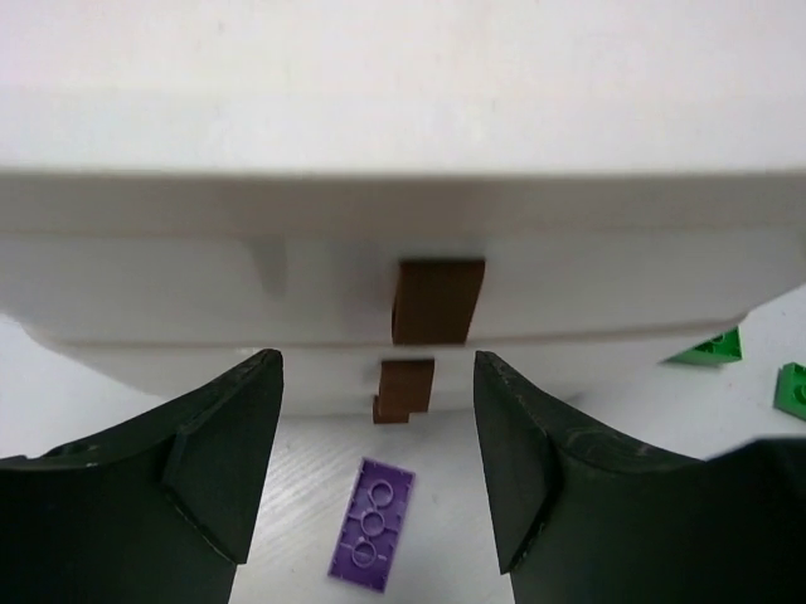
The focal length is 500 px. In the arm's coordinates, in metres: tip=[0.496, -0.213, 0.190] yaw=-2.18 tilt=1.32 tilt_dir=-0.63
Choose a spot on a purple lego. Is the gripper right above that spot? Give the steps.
Purple lego: at (379, 502)
Where the gripper would land: (365, 449)
Gap right in the image ≈ 0.008 m
Gap up in the image ≈ -0.031 m
Image right, in the arm's axes = (cos(yaw), sin(yaw)) = (cos(-2.18), sin(-2.18)) = (-0.572, -0.820)
Image up, in the arm's axes = (-sin(yaw), cos(yaw)) = (0.820, -0.572)
Move = gap right * image right + gap up * image up = 0.008 * (-0.572, -0.820) + (-0.031) * (0.820, -0.572) = (-0.030, 0.011) m
Goal = tip + move = (0.496, -0.213) + (-0.030, 0.011) = (0.466, -0.202) m
Length of the move = sqrt((-0.030)^2 + 0.011^2) = 0.032 m
Lined up (within 0.02 m)? 0.032 >= 0.02, so no
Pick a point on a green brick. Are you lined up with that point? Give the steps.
Green brick: at (790, 390)
Where the gripper would land: (365, 449)
Gap right in the image ≈ 0.280 m
Gap up in the image ≈ 0.041 m
Image right, in the arm's axes = (cos(yaw), sin(yaw)) = (cos(-2.18), sin(-2.18)) = (-0.572, -0.820)
Image up, in the arm's axes = (-sin(yaw), cos(yaw)) = (0.820, -0.572)
Move = gap right * image right + gap up * image up = 0.280 * (-0.572, -0.820) + 0.041 * (0.820, -0.572) = (-0.127, -0.253) m
Goal = tip + move = (0.496, -0.213) + (-0.127, -0.253) = (0.369, -0.466) m
Length of the move = sqrt((-0.127)^2 + (-0.253)^2) = 0.283 m
Lined up (within 0.02 m)? 0.283 >= 0.02, so no
